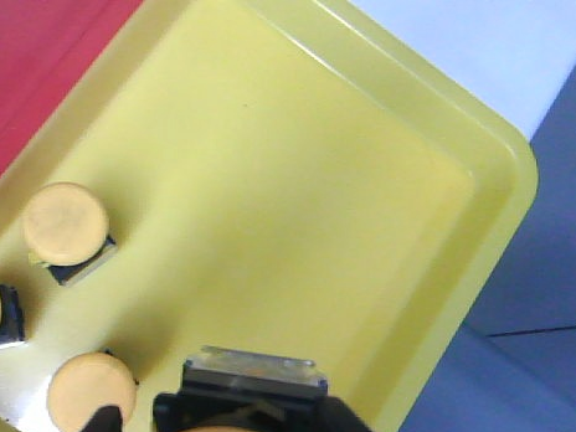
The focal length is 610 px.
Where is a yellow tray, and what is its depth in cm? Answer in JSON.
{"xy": [314, 199], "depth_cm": 37.0}
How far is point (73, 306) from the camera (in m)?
0.341
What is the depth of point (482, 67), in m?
0.399
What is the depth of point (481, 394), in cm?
126.2
